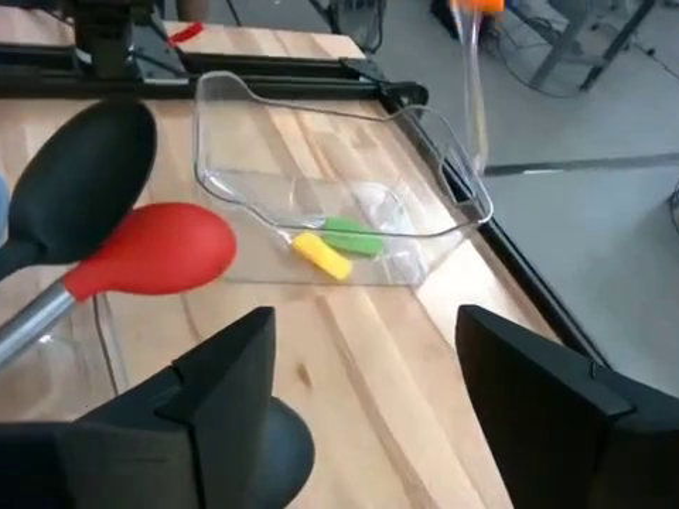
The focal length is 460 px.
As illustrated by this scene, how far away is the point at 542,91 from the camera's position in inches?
124.84

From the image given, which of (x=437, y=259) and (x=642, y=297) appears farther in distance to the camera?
(x=642, y=297)

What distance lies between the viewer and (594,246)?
7.194 feet

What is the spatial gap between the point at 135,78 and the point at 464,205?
0.409 m

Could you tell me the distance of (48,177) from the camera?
248 millimetres

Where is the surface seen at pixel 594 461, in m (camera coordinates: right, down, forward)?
(0.035, 0.029, 0.063)

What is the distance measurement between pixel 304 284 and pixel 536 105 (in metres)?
3.081

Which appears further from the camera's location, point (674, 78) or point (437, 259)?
point (674, 78)

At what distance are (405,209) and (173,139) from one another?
0.268 meters

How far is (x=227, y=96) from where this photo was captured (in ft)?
1.855

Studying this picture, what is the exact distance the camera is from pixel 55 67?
0.485 m

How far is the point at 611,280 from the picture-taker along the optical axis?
205.9cm

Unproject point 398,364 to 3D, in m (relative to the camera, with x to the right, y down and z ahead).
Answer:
(0.050, 0.094, 0.398)

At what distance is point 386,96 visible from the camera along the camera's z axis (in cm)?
65.7

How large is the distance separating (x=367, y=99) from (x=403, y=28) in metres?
2.794

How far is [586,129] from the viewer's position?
300.1 centimetres

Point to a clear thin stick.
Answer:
(476, 98)

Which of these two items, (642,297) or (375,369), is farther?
(642,297)
